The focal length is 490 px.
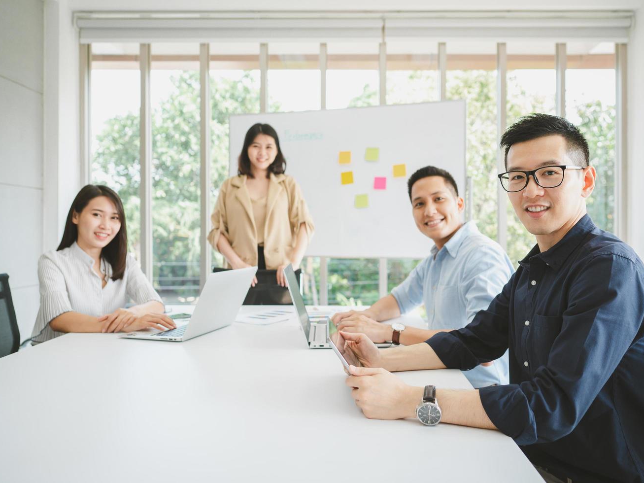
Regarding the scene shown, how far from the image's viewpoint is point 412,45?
4.09 meters

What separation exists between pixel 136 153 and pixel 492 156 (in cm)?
301

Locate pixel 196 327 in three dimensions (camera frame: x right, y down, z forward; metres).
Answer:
(-0.41, 0.28, 1.59)

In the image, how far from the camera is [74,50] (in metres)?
3.98

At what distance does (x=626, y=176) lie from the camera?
4.03 metres

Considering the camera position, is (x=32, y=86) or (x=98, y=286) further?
(x=32, y=86)

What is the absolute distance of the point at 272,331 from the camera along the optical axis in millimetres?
1739

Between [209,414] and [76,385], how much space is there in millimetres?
381

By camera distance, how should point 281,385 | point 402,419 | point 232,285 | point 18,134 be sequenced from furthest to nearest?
1. point 18,134
2. point 232,285
3. point 281,385
4. point 402,419

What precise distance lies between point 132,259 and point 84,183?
2.27 metres

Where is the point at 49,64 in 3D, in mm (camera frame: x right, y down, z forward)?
(-2108, -1366, 3778)

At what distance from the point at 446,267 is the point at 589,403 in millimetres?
1065

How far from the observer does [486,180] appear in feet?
13.5

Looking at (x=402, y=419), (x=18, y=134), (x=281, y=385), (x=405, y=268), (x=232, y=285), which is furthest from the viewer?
(x=405, y=268)

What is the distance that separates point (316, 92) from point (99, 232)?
103 inches

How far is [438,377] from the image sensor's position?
118 centimetres

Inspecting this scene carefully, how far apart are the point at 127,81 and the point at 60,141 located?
2.61 ft

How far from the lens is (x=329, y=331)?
1683 millimetres

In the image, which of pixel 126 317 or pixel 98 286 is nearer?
pixel 126 317

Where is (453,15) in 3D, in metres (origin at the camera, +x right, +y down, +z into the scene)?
(1.03, -1.78, 3.88)

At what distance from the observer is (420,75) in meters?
4.13

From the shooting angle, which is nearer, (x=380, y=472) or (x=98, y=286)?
(x=380, y=472)

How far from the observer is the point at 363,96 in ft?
13.6
